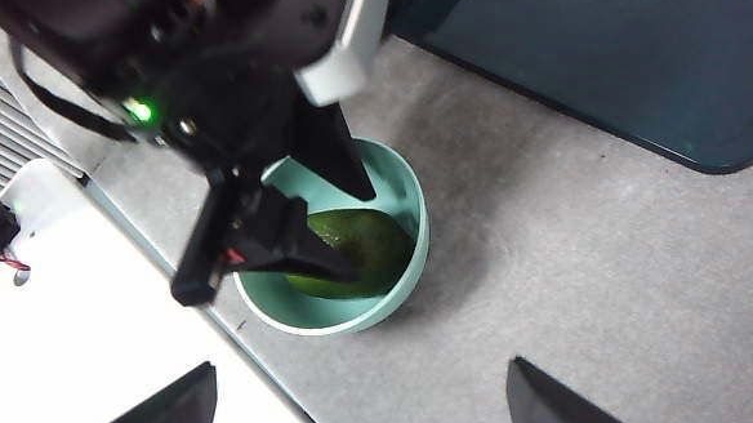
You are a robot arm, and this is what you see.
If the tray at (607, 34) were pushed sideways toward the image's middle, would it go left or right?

left

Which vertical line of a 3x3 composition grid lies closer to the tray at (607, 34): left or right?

right

